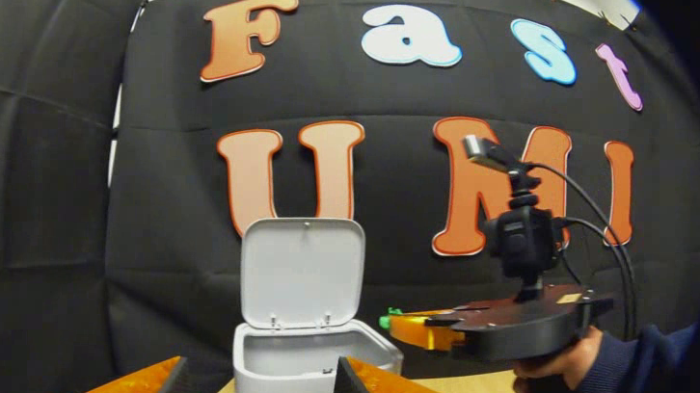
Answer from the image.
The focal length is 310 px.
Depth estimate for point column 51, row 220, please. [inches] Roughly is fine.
16
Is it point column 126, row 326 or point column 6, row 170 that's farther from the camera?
point column 126, row 326
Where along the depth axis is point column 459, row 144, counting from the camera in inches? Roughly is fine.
26
